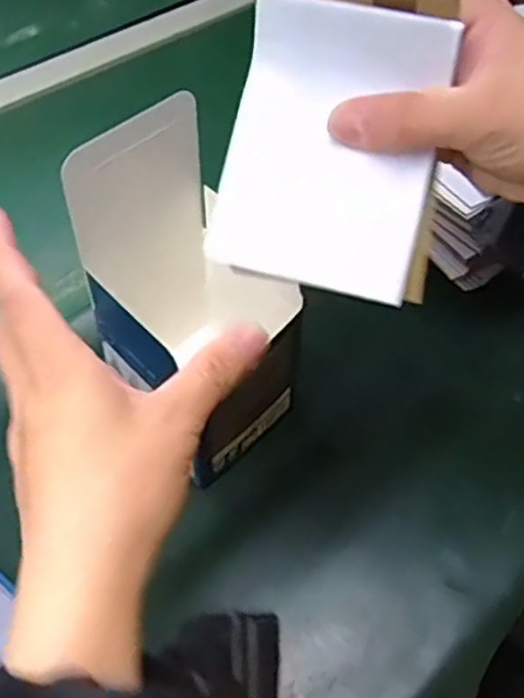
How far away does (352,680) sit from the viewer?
356 mm

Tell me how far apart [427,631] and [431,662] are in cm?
1.4

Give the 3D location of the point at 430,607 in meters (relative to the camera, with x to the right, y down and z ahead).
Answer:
(0.086, 0.129, 0.377)

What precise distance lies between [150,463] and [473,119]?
0.526ft

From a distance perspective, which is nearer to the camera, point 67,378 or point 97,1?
point 67,378

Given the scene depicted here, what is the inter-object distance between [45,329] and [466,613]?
0.825 ft

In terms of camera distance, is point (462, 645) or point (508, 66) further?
point (462, 645)

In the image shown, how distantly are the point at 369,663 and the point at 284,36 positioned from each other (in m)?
0.290

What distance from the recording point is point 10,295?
0.257 m

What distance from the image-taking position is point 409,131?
0.241 meters

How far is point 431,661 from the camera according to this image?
361mm

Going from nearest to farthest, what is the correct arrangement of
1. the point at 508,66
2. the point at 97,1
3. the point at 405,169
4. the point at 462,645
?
the point at 508,66
the point at 405,169
the point at 462,645
the point at 97,1

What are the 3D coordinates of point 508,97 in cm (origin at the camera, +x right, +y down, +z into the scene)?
(8.5, -8.7, 23.5)

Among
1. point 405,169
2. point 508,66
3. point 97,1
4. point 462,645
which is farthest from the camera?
point 97,1

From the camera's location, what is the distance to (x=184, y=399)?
0.848 feet

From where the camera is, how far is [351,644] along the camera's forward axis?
365 mm

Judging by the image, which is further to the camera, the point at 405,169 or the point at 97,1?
the point at 97,1

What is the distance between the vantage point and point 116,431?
24.4 centimetres

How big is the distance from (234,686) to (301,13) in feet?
0.731

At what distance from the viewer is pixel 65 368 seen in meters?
0.254

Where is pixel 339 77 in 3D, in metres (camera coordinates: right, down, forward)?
(0.029, -0.100, 0.249)

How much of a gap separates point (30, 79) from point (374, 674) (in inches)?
20.98

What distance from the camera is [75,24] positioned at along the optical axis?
0.835m
